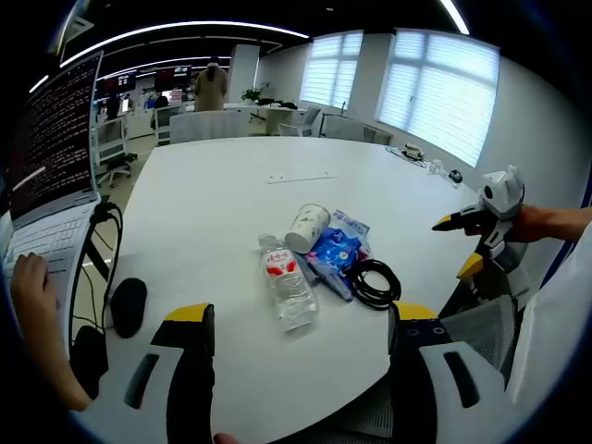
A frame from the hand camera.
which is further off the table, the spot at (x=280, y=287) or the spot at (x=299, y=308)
the spot at (x=280, y=287)
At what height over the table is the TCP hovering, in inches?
6.2 inches
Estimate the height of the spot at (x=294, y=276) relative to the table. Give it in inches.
1.9 inches
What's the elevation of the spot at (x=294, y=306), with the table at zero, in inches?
0.8 inches
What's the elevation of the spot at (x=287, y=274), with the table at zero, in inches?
2.1 inches
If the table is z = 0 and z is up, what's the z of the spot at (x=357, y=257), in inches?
0.9 inches
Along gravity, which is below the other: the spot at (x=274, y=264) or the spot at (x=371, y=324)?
the spot at (x=371, y=324)
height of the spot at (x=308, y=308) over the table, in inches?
0.7 inches
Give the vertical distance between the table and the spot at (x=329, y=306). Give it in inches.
0.0 inches
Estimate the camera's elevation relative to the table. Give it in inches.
10.7 inches
